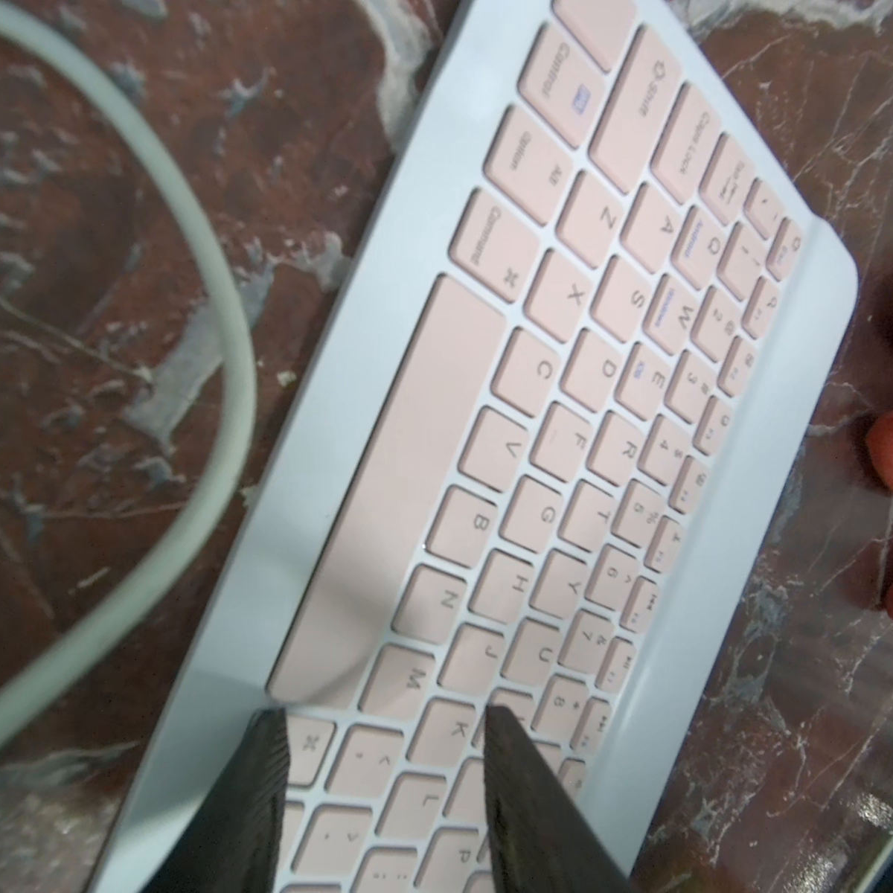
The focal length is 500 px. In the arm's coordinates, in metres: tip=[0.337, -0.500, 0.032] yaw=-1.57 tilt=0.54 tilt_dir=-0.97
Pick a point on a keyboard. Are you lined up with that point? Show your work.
Keyboard: pixel (500, 541)
Where the gripper would land: (363, 698)
Gap right in the picture: about 0.033 m
Gap up in the picture: about 0.027 m
Picture right, in the arm's axes = (cos(yaw), sin(yaw)) = (cos(-1.57), sin(-1.57)) = (0.001, -1.000)
Picture up, in the arm's axes = (-sin(yaw), cos(yaw)) = (1.000, 0.001)
Move = gap right * picture right + gap up * picture up = 0.033 * (0.001, -1.000) + 0.027 * (1.000, 0.001) = (0.027, -0.033) m
Goal = tip + move = (0.337, -0.500) + (0.027, -0.033) = (0.364, -0.533) m
Length of the move = sqrt(0.027^2 + (-0.033)^2) = 0.043 m
Lined up (within 0.02 m)? 0.043 >= 0.02, so no
